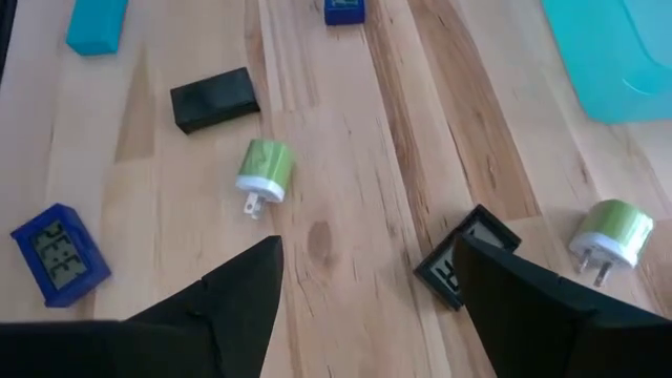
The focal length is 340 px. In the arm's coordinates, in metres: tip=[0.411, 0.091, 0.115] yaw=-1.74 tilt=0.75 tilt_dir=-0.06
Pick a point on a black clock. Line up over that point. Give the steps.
Black clock: at (442, 271)
Going straight down, the gripper lands at: (378, 287)
Gap right in the picture ≈ 0.040 m
Gap up in the picture ≈ 0.009 m
Picture right, in the arm's axes = (cos(yaw), sin(yaw)) = (cos(-1.74), sin(-1.74)) = (-0.168, -0.986)
Picture up, in the arm's axes = (-sin(yaw), cos(yaw)) = (0.986, -0.168)
Move = gap right * picture right + gap up * picture up = 0.040 * (-0.168, -0.986) + 0.009 * (0.986, -0.168) = (0.002, -0.041) m
New position = tip + move = (0.411, 0.091) + (0.002, -0.041) = (0.413, 0.050) m
Distance to move = sqrt(0.002^2 + (-0.041)^2) = 0.041 m
Lined up before moving (within 0.02 m)? 0.041 >= 0.02, so no
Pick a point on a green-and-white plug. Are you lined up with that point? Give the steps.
Green-and-white plug: at (263, 167)
Going straight down, the gripper lands at: (378, 287)
Gap right in the picture ≈ -0.072 m
Gap up in the picture ≈ 0.073 m
Picture right, in the arm's axes = (cos(yaw), sin(yaw)) = (cos(-1.74), sin(-1.74)) = (-0.168, -0.986)
Picture up, in the arm's axes = (-sin(yaw), cos(yaw)) = (0.986, -0.168)
Move = gap right * picture right + gap up * picture up = -0.072 * (-0.168, -0.986) + 0.073 * (0.986, -0.168) = (0.084, 0.059) m
New position = tip + move = (0.411, 0.091) + (0.084, 0.059) = (0.495, 0.150) m
Distance to move = sqrt(0.084^2 + 0.059^2) = 0.103 m
Lined up (within 0.02 m)? 0.103 >= 0.02, so no
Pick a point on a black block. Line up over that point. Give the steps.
Black block: at (215, 99)
Going straight down, the gripper lands at: (378, 287)
Gap right in the picture ≈ -0.118 m
Gap up in the picture ≈ 0.137 m
Picture right, in the arm's axes = (cos(yaw), sin(yaw)) = (cos(-1.74), sin(-1.74)) = (-0.168, -0.986)
Picture up, in the arm's axes = (-sin(yaw), cos(yaw)) = (0.986, -0.168)
Move = gap right * picture right + gap up * picture up = -0.118 * (-0.168, -0.986) + 0.137 * (0.986, -0.168) = (0.155, 0.093) m
New position = tip + move = (0.411, 0.091) + (0.155, 0.093) = (0.566, 0.184) m
Distance to move = sqrt(0.155^2 + 0.093^2) = 0.181 m
Lined up before moving (within 0.02 m)? 0.181 >= 0.02, so no
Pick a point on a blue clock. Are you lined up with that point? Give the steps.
Blue clock: at (58, 255)
Going straight down, the gripper lands at: (378, 287)
Gap right in the picture ≈ -0.212 m
Gap up in the picture ≈ 0.020 m
Picture right, in the arm's axes = (cos(yaw), sin(yaw)) = (cos(-1.74), sin(-1.74)) = (-0.168, -0.986)
Picture up, in the arm's axes = (-sin(yaw), cos(yaw)) = (0.986, -0.168)
Move = gap right * picture right + gap up * picture up = -0.212 * (-0.168, -0.986) + 0.020 * (0.986, -0.168) = (0.055, 0.206) m
New position = tip + move = (0.411, 0.091) + (0.055, 0.206) = (0.466, 0.297) m
Distance to move = sqrt(0.055^2 + 0.206^2) = 0.213 m
Lined up (within 0.02 m)? 0.213 >= 0.02, so no
